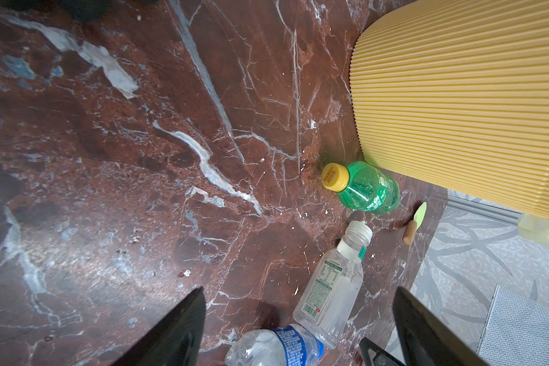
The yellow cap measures 3.2 cm across.
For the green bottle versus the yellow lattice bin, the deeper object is the green bottle.
